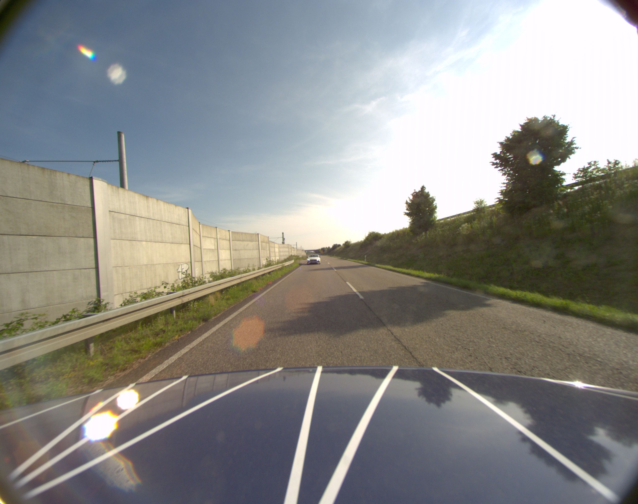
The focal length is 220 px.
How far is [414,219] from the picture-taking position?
29.8m

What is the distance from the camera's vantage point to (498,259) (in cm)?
1170

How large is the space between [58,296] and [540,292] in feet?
51.1

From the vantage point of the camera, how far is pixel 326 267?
2497cm

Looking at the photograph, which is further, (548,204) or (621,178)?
(548,204)

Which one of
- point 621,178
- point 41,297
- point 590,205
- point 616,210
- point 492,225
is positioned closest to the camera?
point 41,297

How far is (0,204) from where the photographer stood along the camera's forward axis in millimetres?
5750

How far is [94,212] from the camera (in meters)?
7.49

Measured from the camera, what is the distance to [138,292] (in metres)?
9.01

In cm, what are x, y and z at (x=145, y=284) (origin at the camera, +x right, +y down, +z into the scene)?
(-734, 128, 942)

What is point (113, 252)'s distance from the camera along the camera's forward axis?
26.5 ft

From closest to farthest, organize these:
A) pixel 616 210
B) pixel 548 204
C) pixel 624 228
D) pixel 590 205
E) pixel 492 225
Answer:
pixel 624 228
pixel 616 210
pixel 590 205
pixel 548 204
pixel 492 225

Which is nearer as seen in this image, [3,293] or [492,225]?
[3,293]

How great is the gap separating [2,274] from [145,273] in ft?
12.4

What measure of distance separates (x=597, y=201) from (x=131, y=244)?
64.9 ft

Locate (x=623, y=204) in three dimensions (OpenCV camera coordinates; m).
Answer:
(11.85, -1.96, 8.75)

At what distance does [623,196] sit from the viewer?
8729mm

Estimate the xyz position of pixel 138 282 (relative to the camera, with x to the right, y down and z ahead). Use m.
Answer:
(-7.34, 1.11, 9.04)

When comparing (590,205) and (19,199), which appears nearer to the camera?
(19,199)

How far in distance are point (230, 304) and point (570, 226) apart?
48.4ft

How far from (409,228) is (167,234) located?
3294 centimetres

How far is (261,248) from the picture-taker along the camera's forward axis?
2869 centimetres

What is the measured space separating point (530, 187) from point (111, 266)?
22.1 meters
